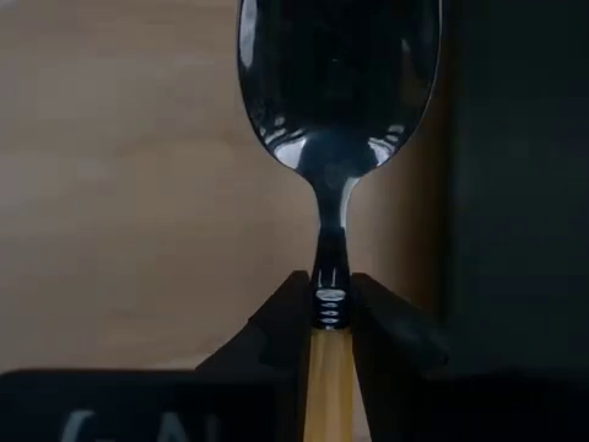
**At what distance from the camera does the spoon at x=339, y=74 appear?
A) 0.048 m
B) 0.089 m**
B

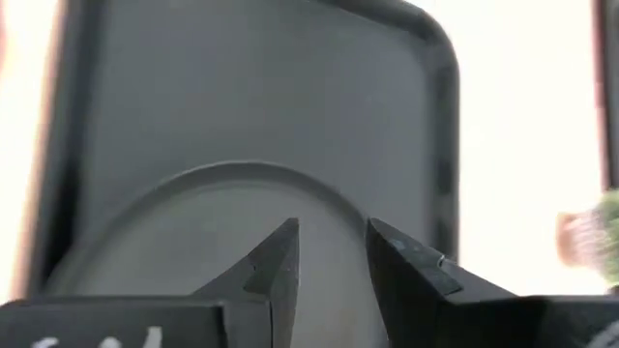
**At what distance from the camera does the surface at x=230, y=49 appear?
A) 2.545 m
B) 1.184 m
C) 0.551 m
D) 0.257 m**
D

